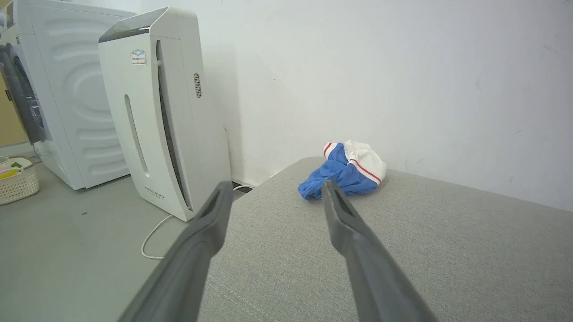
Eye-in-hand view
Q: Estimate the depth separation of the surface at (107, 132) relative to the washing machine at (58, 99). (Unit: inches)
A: 7.7
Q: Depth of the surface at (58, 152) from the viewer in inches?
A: 41.0
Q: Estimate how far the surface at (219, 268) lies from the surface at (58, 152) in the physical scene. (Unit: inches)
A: 50.7
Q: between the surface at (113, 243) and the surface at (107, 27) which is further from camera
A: surface at (107, 27)
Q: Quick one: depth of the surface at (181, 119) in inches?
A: 31.3
